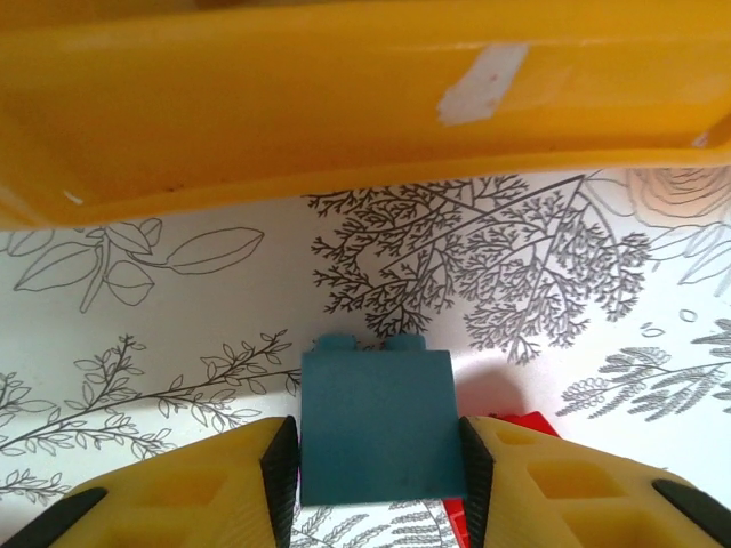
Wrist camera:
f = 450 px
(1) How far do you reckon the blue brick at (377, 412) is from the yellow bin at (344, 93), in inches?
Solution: 2.4 in
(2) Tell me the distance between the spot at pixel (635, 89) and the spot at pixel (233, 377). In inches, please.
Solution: 3.7 in
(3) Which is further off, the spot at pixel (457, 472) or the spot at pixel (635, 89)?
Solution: The spot at pixel (457, 472)
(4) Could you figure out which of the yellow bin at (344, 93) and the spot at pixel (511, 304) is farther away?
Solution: The spot at pixel (511, 304)
